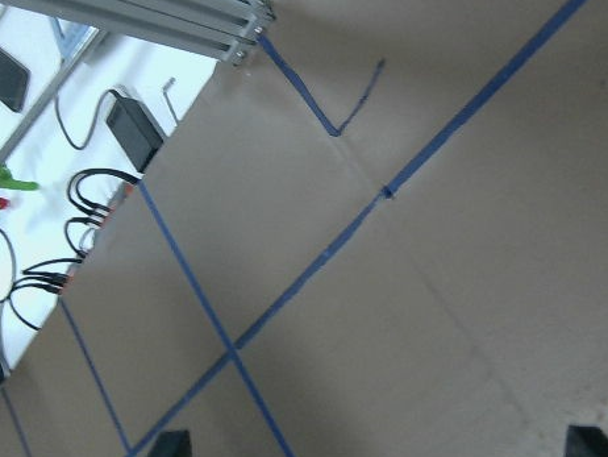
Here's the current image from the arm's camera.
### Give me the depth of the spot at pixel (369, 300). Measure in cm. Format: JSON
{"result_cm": 53.7}

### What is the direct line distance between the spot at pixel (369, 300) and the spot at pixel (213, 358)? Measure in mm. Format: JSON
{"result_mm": 216}

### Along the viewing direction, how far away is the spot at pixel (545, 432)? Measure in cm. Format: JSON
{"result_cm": 44.4}

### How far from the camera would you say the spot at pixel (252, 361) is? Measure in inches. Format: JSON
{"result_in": 24.8}

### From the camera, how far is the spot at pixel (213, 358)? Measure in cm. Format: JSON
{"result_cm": 66.7}

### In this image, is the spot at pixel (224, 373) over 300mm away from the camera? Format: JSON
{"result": true}

